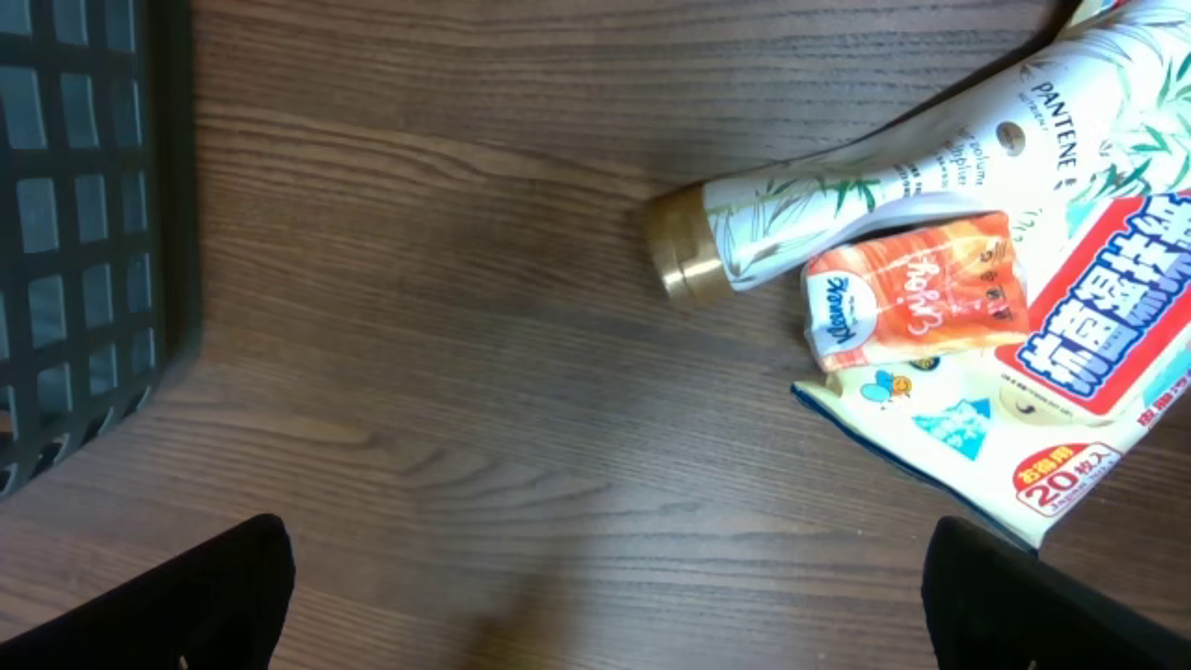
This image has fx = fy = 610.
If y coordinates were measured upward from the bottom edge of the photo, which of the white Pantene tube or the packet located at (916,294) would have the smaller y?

the packet

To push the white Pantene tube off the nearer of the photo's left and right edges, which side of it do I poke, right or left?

left

